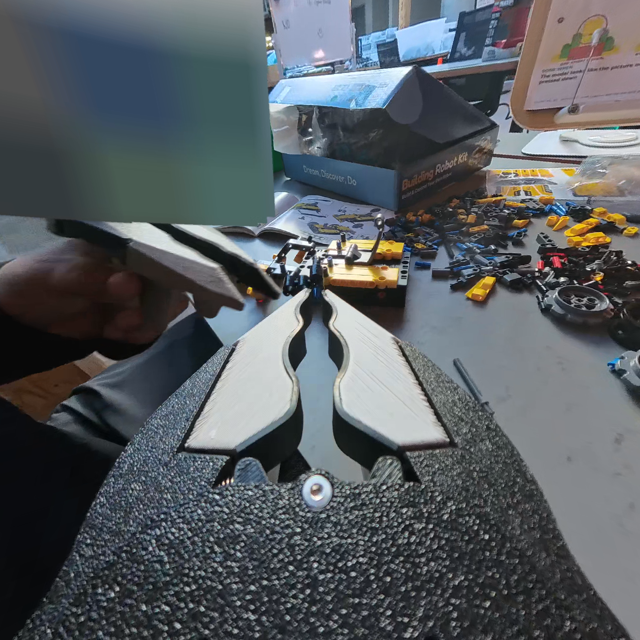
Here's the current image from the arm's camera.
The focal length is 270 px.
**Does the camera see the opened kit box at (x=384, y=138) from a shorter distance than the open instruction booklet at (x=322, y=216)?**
Yes

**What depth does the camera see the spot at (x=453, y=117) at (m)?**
0.363 m

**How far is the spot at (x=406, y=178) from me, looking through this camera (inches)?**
14.0 in

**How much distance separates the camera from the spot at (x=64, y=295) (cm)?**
17.1 cm

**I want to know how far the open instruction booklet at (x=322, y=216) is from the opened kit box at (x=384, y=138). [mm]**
123 mm

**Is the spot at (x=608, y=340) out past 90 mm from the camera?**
Yes

